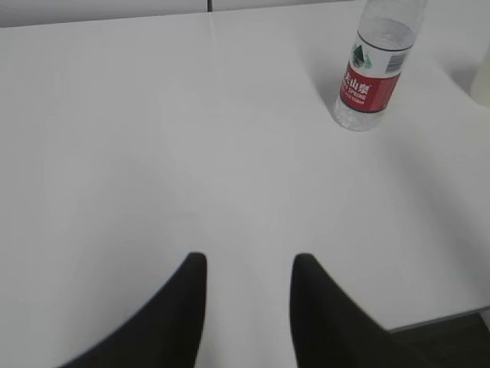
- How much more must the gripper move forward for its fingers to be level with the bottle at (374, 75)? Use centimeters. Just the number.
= 32.1
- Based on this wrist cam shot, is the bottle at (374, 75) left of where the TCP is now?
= No
